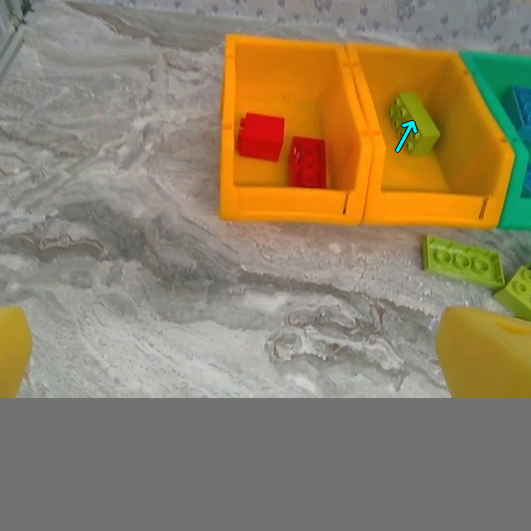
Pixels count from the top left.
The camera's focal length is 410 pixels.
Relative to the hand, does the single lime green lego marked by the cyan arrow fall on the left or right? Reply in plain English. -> Right, that's it.
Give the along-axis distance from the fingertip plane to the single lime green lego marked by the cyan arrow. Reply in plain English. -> Roughly 335mm ahead of the tips.
